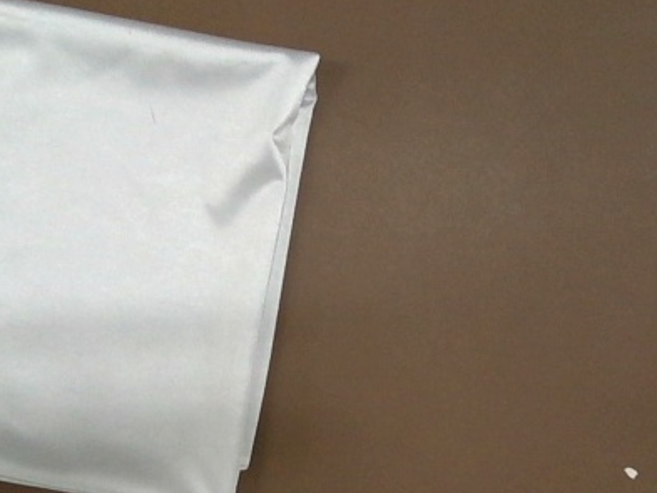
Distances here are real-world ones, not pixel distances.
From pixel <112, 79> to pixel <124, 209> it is 9.3 centimetres.
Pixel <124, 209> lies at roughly 47.4 centimetres from the camera.
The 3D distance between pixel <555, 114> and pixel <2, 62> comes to 40.2 centimetres.
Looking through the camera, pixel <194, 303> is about 47.4 centimetres away.
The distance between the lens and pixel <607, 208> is 48.5 centimetres.
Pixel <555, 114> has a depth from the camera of 48.5 centimetres.
